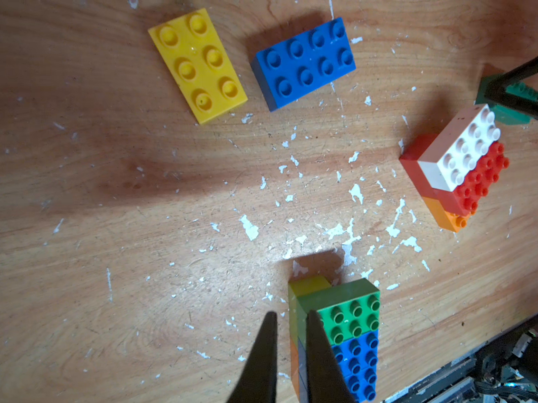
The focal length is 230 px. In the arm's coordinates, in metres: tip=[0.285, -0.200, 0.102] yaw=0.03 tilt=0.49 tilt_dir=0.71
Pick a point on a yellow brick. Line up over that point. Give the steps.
Yellow brick: pixel (185, 38)
Going straight down, the gripper lands at: (249, 247)
Error right in the picture ≈ -0.034 m
Error up in the picture ≈ 0.122 m
Picture right, in the arm's axes = (cos(yaw), sin(yaw)) = (cos(0.03), sin(0.03)) = (1.000, 0.030)
Picture up, in the arm's axes = (-sin(yaw), cos(yaw)) = (-0.030, 1.000)
Move = error right · picture right + error up · picture up = -0.034 · (1.000, 0.030) + 0.122 · (-0.030, 1.000) = (-0.038, 0.121) m
Goal = tip + move = (0.285, -0.200) + (-0.038, 0.121) = (0.247, -0.079) m
Distance to move = √((-0.038)² + 0.121²) = 0.127 m
Lined up already (within 0.02 m)? 0.127 ≥ 0.02, so no
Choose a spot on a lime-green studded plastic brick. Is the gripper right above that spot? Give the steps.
Lime-green studded plastic brick: pixel (347, 304)
Going straight down, the gripper lands at: (249, 247)
Error right in the picture ≈ 0.063 m
Error up in the picture ≈ -0.037 m
Picture right, in the arm's axes = (cos(yaw), sin(yaw)) = (cos(0.03), sin(0.03)) = (1.000, 0.030)
Picture up, in the arm's axes = (-sin(yaw), cos(yaw)) = (-0.030, 1.000)
Move = error right · picture right + error up · picture up = 0.063 · (1.000, 0.030) + (-0.037) · (-0.030, 1.000) = (0.064, -0.035) m
Goal = tip + move = (0.285, -0.200) + (0.064, -0.035) = (0.349, -0.235) m
Distance to move = √(0.064² + (-0.035)²) = 0.073 m
Lined up (within 0.02 m)? 0.073 ≥ 0.02, so no
